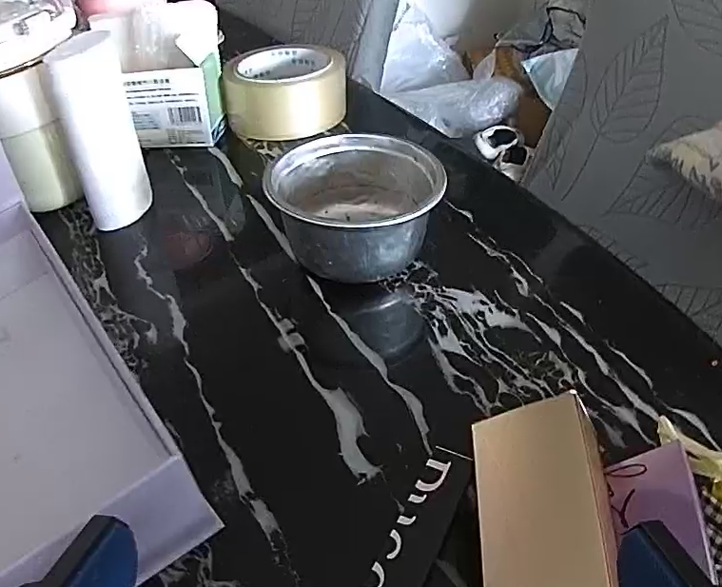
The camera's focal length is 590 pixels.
Of point (549,355) and point (558,200), the one farther from the camera is point (558,200).
The depth offset of point (330,416) relative to point (586,478) is 84 mm.
Between point (488,375) and point (447,559), the one more in the foreground is point (447,559).
The range from the camera to point (673,519) is 185 mm.
As the crow flies, point (586,478) to point (673,519) is 45 mm.
Point (447,559) and point (488,375) are 99 mm apart.
